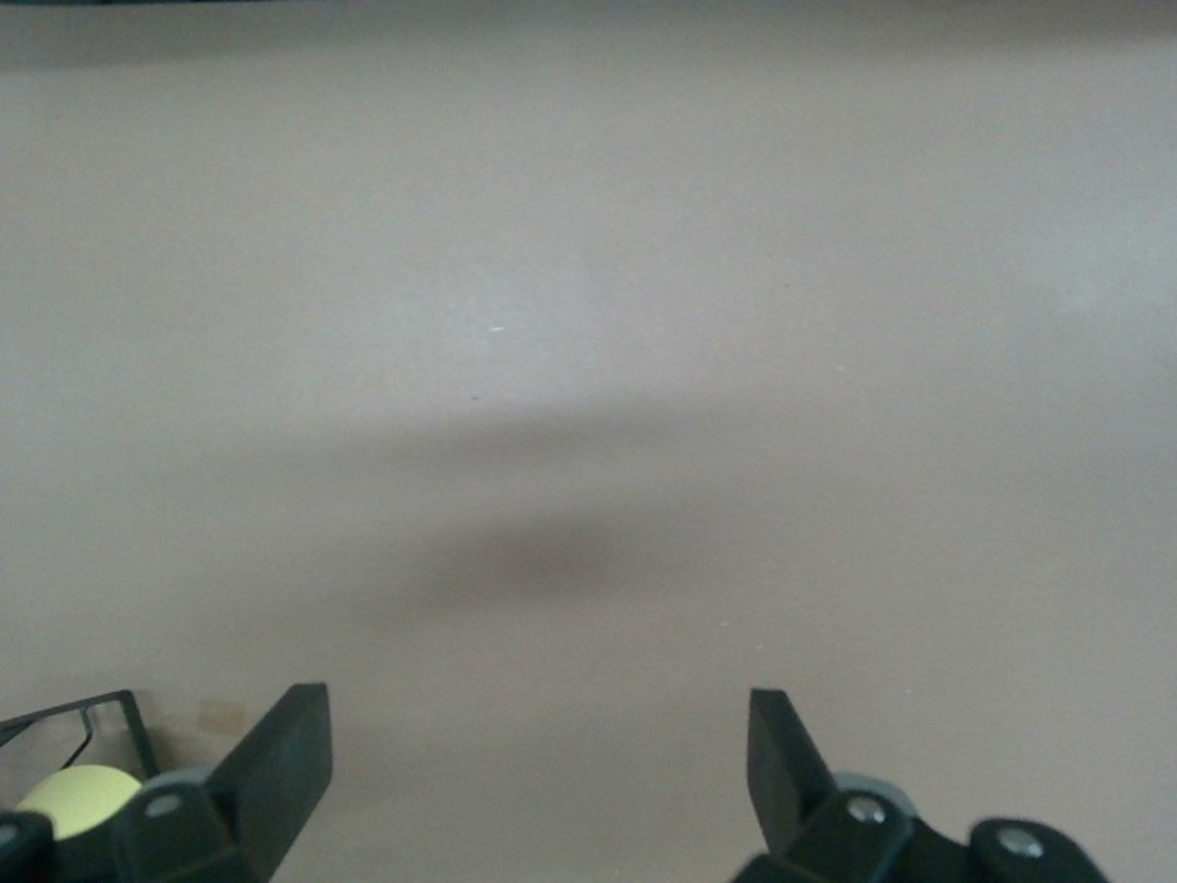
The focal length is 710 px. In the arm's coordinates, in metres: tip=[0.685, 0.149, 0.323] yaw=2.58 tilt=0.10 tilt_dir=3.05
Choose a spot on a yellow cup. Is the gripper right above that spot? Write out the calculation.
Yellow cup: at (74, 801)
Where the gripper would land: (531, 497)
Error right in the image ≈ -0.262 m
Error up in the image ≈ -0.155 m
Image right, in the arm's axes = (cos(yaw), sin(yaw)) = (cos(2.58), sin(2.58)) = (-0.846, 0.533)
Image up, in the arm's axes = (-sin(yaw), cos(yaw)) = (-0.533, -0.846)
Move = error right × image right + error up × image up = -0.262 × (-0.846, 0.533) + (-0.155) × (-0.533, -0.846) = (0.304, -0.009) m
Goal = tip + move = (0.685, 0.149) + (0.304, -0.009) = (0.989, 0.140) m
Length of the move = √(0.304² + (-0.009)²) = 0.304 m
Lined up (within 0.02 m)? 0.304 ≥ 0.02, so no
